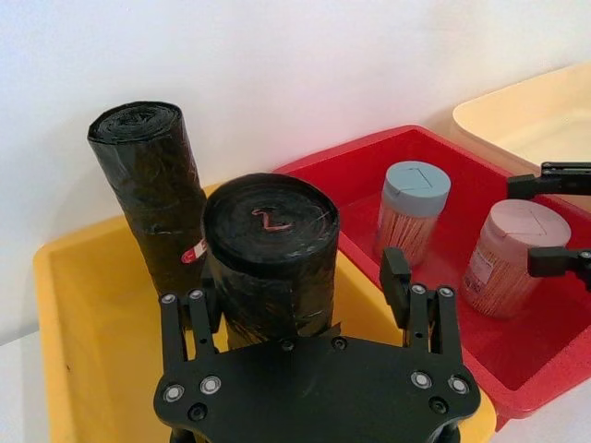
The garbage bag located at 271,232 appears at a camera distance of 127 millimetres.
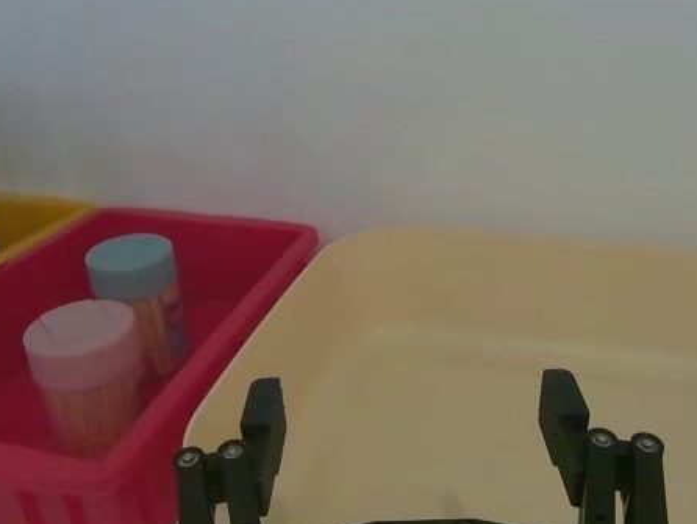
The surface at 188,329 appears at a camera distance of 396 millimetres.
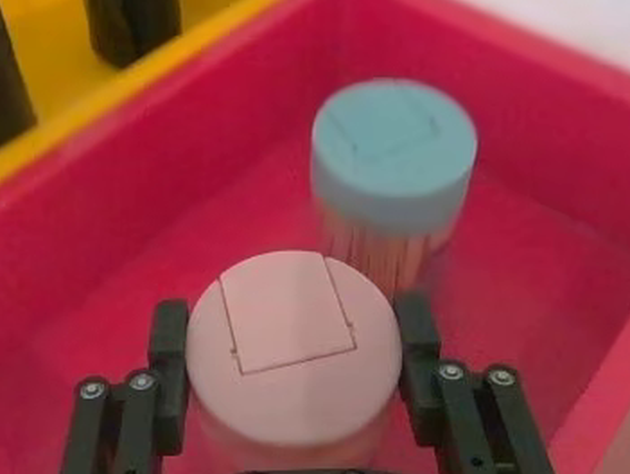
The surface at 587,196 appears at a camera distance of 273 millimetres.
